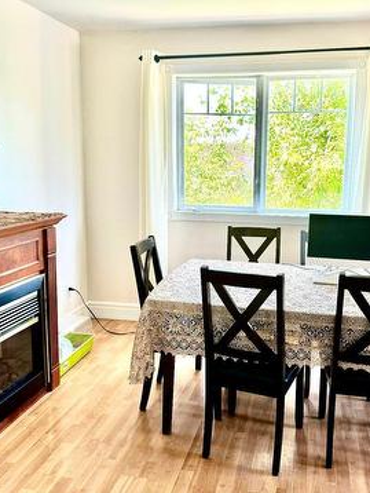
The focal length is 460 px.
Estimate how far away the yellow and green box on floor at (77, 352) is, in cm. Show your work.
Edge pixels: (66, 334), (66, 373)
Physical size ≈ 29.7 cm
Apparent size = 373 − 334 = 39 px
Depth = focal length × physical size / apparent size = 460 × 29.7 / 39 = 350.3 cm
